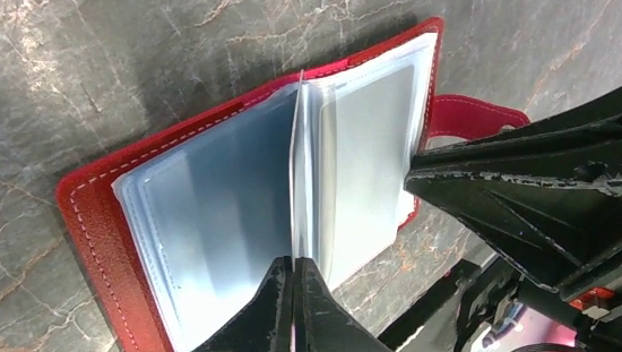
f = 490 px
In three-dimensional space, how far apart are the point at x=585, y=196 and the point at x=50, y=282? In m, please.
roughly 0.184m
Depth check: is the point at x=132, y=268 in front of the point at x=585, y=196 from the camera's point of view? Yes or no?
yes
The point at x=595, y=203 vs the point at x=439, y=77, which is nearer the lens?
The point at x=595, y=203 is in front.
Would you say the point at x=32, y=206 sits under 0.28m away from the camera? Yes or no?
yes
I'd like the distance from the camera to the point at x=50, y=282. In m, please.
The camera is 0.126m from the point at x=50, y=282.
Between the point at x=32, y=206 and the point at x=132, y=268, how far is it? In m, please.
It comes to 0.032m.
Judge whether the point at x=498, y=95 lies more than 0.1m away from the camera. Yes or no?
yes
